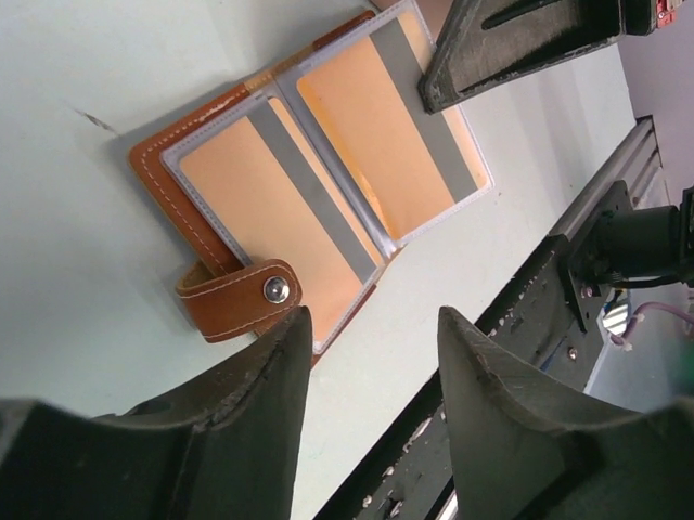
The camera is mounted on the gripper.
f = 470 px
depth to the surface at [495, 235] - 31.1 cm
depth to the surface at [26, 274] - 13.7 cm
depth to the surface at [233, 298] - 16.5 cm
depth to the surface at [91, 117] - 15.2 cm
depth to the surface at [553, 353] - 34.4 cm
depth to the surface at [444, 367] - 12.9 cm
